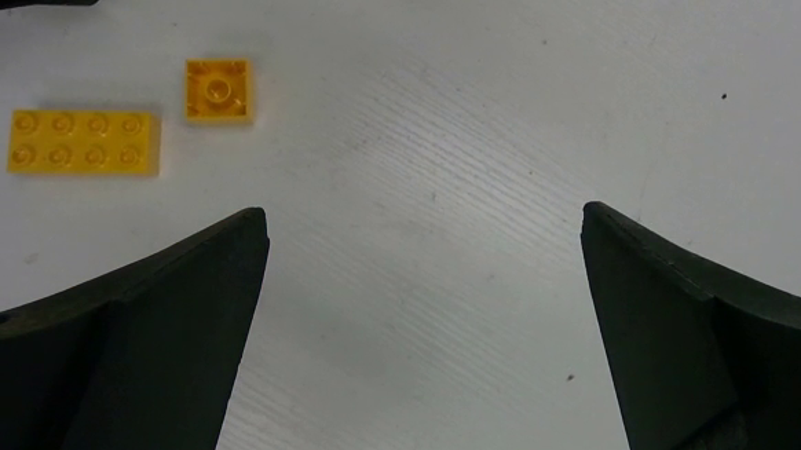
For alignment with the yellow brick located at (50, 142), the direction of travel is left.
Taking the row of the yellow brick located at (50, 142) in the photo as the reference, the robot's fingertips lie below it.
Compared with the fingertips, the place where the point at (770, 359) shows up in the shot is lower.
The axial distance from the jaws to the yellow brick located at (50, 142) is 9 cm.
